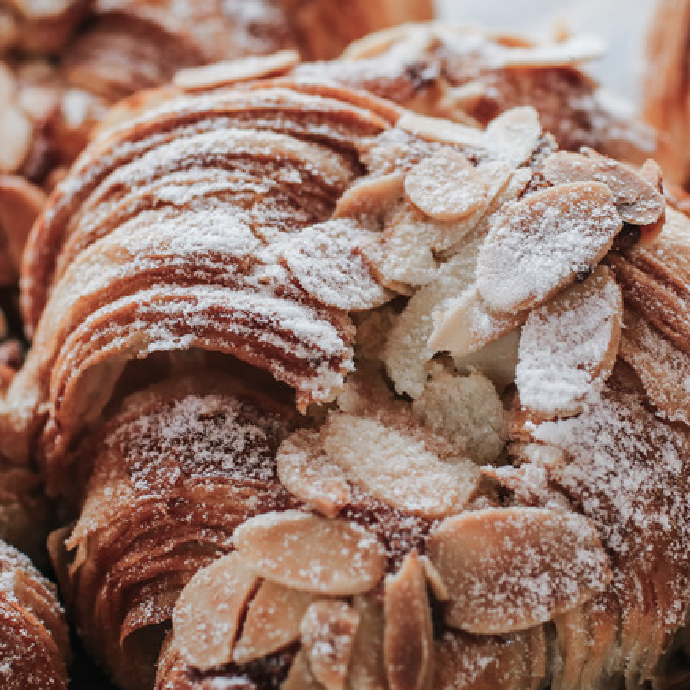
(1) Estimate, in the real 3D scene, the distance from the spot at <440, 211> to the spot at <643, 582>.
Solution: 5.3cm
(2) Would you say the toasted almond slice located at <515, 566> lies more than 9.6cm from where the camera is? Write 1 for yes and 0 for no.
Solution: 1
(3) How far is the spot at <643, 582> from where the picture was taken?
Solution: 21.4cm
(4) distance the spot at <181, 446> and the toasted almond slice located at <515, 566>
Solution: 4.6cm
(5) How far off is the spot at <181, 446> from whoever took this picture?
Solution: 21.9cm
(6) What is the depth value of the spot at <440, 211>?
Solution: 22.0cm
